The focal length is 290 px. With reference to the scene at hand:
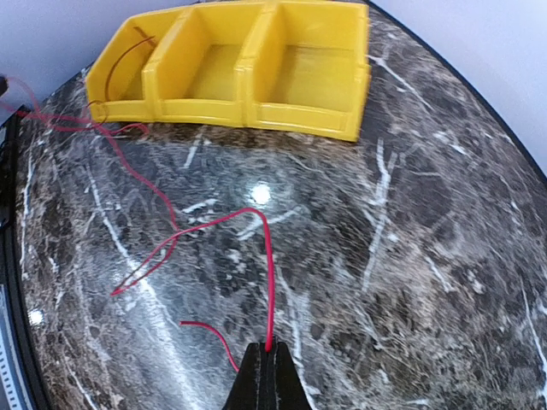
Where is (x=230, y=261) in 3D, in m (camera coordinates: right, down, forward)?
(-0.036, 0.057, 0.292)

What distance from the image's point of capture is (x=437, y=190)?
0.28m

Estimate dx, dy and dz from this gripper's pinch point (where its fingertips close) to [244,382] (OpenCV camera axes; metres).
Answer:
(-0.006, -0.005, -0.026)

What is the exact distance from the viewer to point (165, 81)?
0.32 metres

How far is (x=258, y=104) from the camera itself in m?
0.29

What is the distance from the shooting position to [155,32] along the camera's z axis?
389mm

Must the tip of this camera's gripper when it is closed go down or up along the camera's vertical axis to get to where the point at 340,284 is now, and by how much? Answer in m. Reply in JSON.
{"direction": "down", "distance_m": 0.023}

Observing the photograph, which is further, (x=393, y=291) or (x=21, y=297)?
(x=21, y=297)

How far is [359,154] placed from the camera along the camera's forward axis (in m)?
0.31

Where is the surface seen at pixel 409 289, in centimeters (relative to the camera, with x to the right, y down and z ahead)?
(13.9, 8.1, 25.2)

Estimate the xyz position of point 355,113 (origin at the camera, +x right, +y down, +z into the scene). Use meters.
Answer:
(0.088, -0.090, 0.268)

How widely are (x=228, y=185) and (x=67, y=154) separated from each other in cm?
29.2

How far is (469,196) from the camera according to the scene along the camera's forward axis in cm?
26.9

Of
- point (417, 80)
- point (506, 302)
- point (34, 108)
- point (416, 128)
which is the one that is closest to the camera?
point (506, 302)

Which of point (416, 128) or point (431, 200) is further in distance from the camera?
point (416, 128)

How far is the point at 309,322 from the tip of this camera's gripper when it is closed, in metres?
0.18

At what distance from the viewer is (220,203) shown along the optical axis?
12.44 inches

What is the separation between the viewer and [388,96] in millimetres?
327

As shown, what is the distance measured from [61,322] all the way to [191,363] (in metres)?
0.20

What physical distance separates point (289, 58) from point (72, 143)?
364 mm

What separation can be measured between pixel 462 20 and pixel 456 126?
0.16m

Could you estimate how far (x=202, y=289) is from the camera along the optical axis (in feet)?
0.94

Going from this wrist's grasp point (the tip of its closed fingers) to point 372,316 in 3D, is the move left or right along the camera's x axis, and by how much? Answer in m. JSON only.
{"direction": "right", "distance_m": 0.100}

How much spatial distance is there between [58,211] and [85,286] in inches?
5.17

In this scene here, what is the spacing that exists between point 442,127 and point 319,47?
200 millimetres

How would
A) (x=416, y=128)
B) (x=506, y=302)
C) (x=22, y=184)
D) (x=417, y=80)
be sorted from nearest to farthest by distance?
(x=506, y=302)
(x=416, y=128)
(x=417, y=80)
(x=22, y=184)
